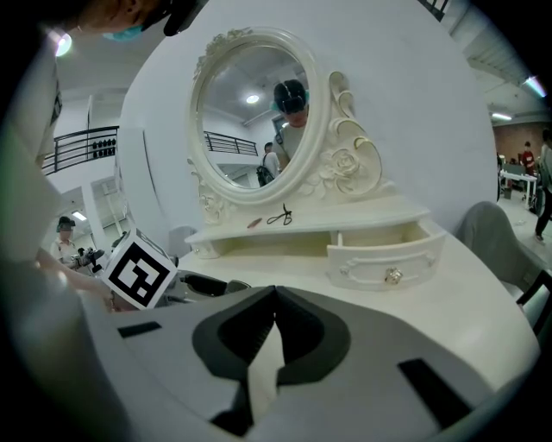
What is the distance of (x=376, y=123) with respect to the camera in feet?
0.756

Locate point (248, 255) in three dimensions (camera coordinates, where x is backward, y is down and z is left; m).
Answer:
(-0.384, 0.106, 0.088)

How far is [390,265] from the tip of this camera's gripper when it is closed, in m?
0.147

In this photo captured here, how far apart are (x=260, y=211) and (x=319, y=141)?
26.3cm

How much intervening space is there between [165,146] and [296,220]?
955 millimetres

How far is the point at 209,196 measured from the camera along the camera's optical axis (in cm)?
48.5

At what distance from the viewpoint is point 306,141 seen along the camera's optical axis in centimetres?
27.8

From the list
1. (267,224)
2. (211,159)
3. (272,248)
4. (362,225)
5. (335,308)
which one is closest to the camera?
(335,308)

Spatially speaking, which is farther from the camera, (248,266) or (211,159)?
(211,159)

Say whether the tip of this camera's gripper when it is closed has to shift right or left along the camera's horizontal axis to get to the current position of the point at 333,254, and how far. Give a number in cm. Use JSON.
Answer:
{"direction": "right", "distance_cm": 8.6}

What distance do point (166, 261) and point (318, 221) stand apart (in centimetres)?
24.3

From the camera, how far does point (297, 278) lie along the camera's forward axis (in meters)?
0.239

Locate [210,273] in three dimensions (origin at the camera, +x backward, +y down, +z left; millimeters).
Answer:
(-346, 155, 201)

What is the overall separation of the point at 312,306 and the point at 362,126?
393 mm

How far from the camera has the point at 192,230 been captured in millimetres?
706

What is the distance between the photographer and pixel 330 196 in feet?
1.029

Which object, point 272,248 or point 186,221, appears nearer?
point 272,248

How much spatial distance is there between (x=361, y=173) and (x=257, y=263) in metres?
0.342

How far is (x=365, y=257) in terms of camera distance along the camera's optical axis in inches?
5.63

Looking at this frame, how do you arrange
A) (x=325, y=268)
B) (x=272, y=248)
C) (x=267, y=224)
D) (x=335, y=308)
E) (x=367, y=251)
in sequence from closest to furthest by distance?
(x=335, y=308) → (x=367, y=251) → (x=325, y=268) → (x=267, y=224) → (x=272, y=248)

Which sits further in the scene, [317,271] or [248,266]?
[248,266]

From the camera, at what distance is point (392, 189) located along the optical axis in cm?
24.4

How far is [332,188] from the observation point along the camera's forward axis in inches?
12.00

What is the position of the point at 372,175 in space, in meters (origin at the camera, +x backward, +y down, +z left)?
(-0.253, -0.105, -0.219)

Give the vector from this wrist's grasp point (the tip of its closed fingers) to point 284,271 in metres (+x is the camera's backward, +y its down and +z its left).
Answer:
(-0.165, 0.057, -0.021)

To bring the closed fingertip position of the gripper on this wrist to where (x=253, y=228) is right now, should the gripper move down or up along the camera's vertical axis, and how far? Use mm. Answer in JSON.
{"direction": "up", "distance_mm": 35}

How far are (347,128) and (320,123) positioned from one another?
6.2cm
